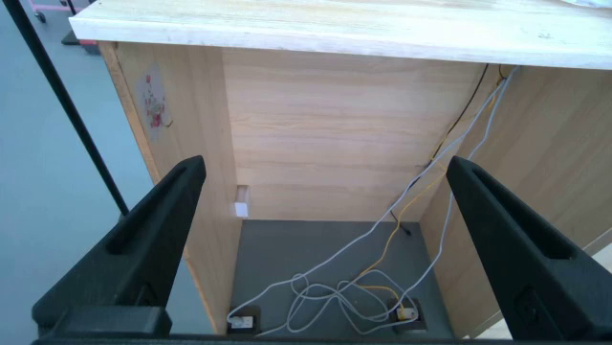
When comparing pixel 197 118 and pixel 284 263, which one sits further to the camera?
pixel 284 263

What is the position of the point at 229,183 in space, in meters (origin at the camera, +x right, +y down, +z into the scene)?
(-0.240, 0.015, 0.998)

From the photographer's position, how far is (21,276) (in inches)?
46.03

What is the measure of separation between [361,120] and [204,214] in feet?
1.817

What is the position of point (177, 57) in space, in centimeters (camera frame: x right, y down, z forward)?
(-20.3, -19.1, 49.9)

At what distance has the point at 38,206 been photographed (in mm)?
1358

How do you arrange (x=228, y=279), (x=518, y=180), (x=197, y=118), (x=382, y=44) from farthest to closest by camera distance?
(x=228, y=279)
(x=518, y=180)
(x=197, y=118)
(x=382, y=44)

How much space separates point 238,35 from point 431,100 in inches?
32.02

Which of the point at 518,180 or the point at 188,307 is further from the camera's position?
the point at 188,307

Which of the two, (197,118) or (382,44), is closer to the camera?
(382,44)

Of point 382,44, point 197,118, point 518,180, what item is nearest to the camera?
point 382,44

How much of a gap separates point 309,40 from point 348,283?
106.1cm

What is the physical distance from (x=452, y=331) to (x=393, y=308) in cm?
21.2

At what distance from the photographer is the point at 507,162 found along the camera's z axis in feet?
2.853

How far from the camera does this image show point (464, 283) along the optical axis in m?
1.049

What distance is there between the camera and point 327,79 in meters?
0.879

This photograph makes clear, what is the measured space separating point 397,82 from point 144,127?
2.325ft

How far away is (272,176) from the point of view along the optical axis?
114.8 cm

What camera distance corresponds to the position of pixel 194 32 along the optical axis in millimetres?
248

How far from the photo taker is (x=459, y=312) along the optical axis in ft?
3.536

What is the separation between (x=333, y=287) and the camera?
116.9 cm

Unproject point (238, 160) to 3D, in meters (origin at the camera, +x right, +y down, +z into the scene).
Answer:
(-0.231, -0.062, 1.082)

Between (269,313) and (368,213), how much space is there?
0.548 metres
